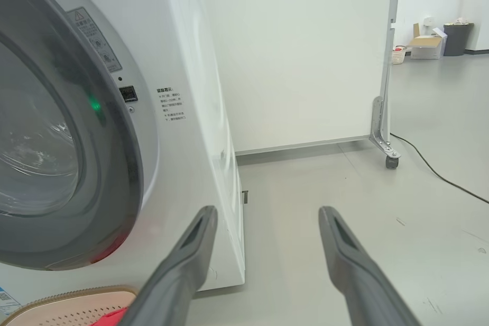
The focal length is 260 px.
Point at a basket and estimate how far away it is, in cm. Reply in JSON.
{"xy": [45, 324], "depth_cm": 46.2}
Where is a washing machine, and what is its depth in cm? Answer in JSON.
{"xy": [61, 70], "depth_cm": 24.9}
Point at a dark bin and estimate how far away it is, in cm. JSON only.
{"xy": [456, 32], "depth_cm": 229.4}
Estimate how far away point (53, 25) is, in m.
0.226
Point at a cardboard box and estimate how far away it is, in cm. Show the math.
Location: (428, 45)
Endpoints: (411, 40), (444, 48)
Span in pixels = √((444 − 411)² + (48 − 40)²) = 34 px
Physical span ≈ 30.2 cm
Distance from the camera = focal length × physical span ÷ span in pixels = 260 × 30.2 ÷ 34 = 230.9 cm
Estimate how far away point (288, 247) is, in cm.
66.9
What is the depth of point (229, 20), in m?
0.765
